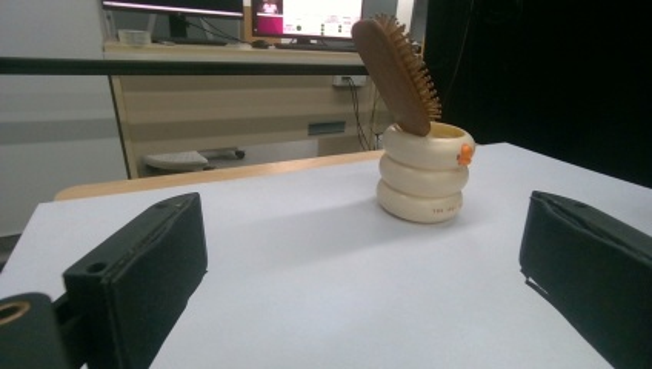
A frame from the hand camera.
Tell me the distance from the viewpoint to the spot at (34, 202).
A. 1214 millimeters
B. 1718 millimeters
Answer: A
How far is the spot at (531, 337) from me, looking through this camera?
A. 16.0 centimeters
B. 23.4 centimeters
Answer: B
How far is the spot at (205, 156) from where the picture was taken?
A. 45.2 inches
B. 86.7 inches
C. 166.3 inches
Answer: B
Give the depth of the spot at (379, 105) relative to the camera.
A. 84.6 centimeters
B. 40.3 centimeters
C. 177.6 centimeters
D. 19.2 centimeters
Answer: C
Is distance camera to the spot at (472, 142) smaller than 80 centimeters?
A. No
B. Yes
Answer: B
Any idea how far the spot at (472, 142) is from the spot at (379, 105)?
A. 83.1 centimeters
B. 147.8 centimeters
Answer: B
